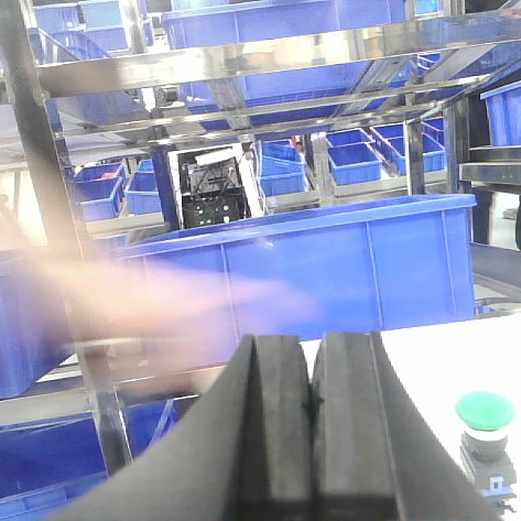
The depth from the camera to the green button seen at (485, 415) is 35.2 cm.
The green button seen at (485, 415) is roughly 3.6 cm across.
